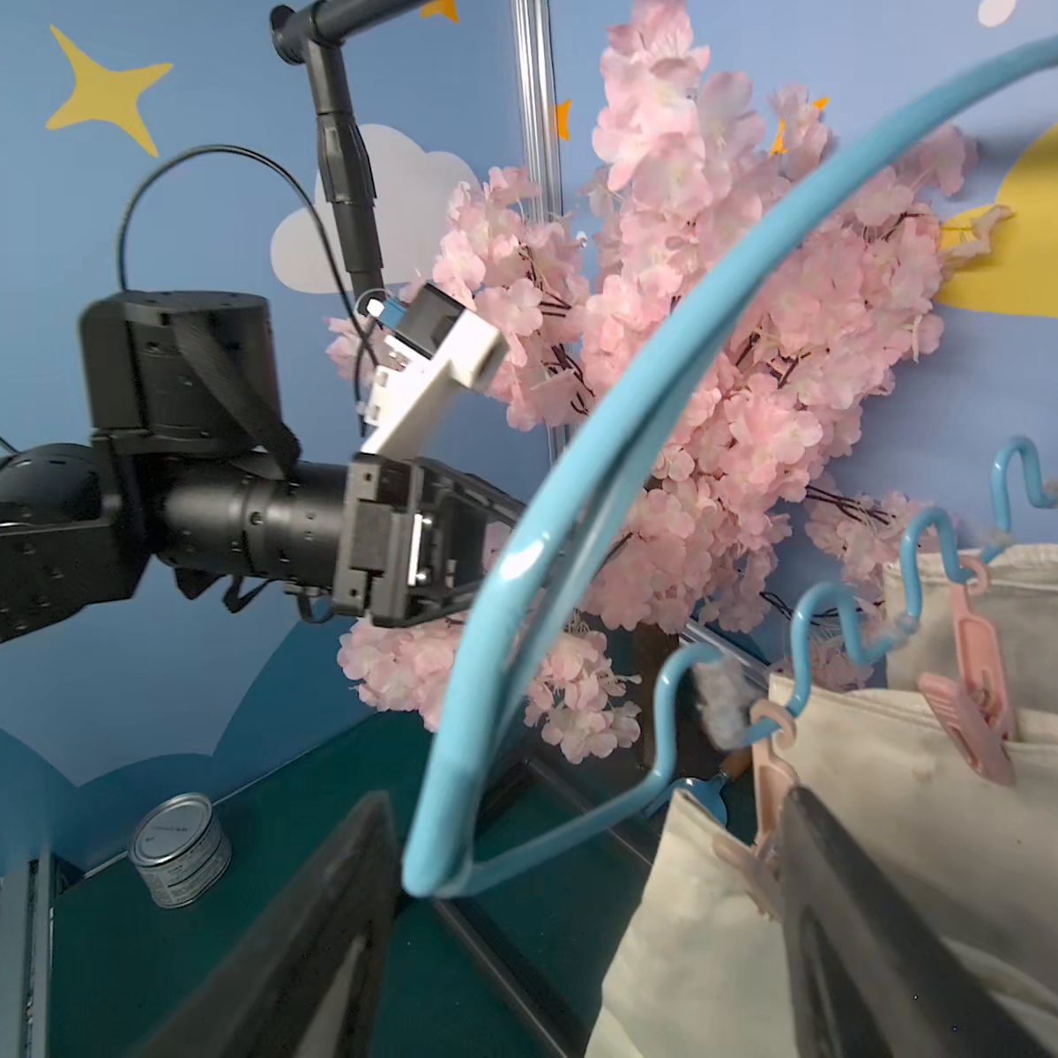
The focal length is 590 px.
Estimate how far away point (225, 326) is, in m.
0.26
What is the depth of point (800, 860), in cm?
8.6
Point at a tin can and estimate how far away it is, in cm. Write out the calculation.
Position in the image: (181, 846)
Edge pixels: (156, 807), (204, 890)
Apparent span = sqrt((204 - 156)^2 + (890 - 807)^2) = 96 px
Physical span: about 9.4 cm
Distance = focal length * physical span / apparent span = 590 * 9.4 / 96 = 57.8 cm
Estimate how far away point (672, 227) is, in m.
0.33
